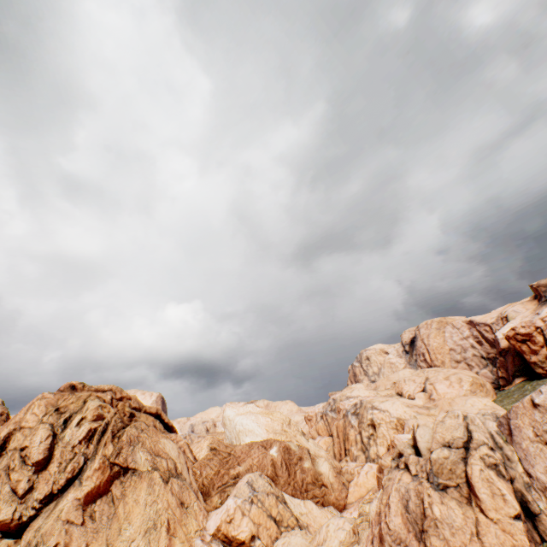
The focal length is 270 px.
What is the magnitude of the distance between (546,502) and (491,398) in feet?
205

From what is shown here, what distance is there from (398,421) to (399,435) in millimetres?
8436

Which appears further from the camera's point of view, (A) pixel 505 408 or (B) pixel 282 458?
(A) pixel 505 408

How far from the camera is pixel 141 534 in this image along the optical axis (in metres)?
28.4

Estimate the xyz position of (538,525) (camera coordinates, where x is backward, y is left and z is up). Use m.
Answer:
(-14.99, -14.55, -13.80)

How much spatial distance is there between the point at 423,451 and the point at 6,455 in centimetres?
4317

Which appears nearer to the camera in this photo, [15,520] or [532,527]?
[532,527]

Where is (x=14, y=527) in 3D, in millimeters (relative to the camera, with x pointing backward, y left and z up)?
(-26938, 25464, -25043)

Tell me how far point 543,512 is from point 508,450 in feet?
10.2

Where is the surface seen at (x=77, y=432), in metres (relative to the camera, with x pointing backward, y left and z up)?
(-31.53, 22.61, -18.38)

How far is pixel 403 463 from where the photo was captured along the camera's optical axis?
22.3 m

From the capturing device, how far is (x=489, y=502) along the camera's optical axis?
15680 millimetres

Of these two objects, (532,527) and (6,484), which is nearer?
(532,527)

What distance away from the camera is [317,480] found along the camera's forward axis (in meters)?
43.3

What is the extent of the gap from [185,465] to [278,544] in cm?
1657

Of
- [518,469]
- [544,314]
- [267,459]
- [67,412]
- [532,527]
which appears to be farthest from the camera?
[544,314]

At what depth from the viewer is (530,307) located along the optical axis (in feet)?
255

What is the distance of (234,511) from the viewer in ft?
109

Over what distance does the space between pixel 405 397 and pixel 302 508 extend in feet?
156

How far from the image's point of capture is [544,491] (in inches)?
613

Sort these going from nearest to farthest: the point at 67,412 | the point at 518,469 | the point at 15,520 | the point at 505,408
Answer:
the point at 518,469 → the point at 15,520 → the point at 67,412 → the point at 505,408

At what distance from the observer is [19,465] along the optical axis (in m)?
28.5

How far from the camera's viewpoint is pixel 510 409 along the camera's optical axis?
18.7 metres
